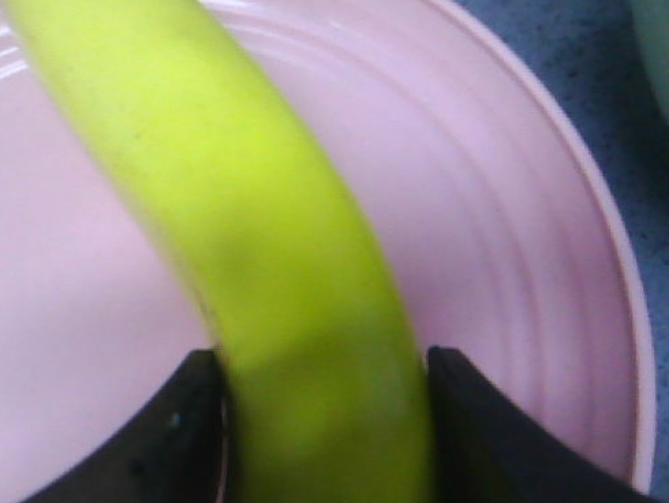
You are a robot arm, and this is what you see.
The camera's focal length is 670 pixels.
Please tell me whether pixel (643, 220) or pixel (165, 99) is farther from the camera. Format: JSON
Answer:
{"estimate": "pixel (643, 220)"}
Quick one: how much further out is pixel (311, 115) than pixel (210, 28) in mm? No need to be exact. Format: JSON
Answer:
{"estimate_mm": 55}
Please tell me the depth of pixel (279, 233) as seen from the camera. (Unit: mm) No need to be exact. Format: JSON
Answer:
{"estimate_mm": 100}
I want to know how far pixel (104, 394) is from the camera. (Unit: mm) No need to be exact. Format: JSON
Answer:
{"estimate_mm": 145}
